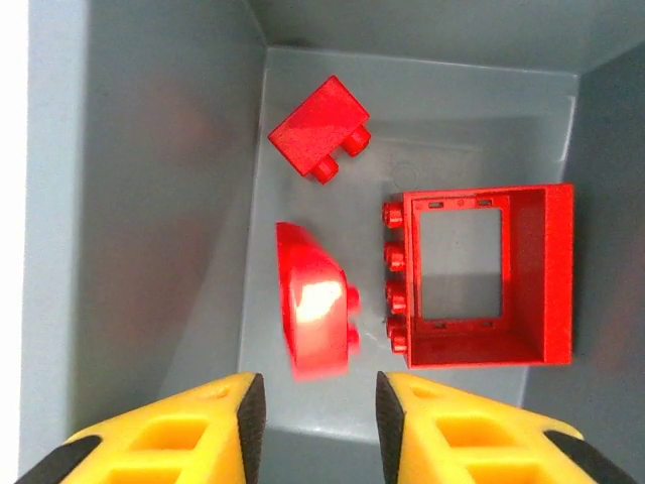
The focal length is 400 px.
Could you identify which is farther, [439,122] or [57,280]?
[439,122]

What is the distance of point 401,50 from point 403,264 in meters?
0.083

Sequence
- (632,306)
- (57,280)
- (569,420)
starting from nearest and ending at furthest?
(57,280) < (632,306) < (569,420)

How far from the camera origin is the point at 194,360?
0.118m

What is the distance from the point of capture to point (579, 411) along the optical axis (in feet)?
0.453

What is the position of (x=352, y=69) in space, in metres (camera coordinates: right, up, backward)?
(0.015, 0.072, -0.162)

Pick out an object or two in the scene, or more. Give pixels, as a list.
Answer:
- rounded red plastic brick (317, 313)

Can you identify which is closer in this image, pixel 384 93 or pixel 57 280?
pixel 57 280

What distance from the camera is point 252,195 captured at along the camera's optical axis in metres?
0.170

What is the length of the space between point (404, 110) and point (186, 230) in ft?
0.353

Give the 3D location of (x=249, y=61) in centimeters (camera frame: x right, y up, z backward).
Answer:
(-2.4, 6.5, -14.1)

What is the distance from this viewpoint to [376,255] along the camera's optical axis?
0.172 meters

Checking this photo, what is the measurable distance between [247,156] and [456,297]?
106 mm

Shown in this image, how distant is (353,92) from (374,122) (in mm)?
15

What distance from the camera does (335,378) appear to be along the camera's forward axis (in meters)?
0.179

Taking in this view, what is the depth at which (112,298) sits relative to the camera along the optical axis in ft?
0.235

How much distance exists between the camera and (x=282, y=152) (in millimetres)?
140

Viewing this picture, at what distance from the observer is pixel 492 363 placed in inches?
5.75
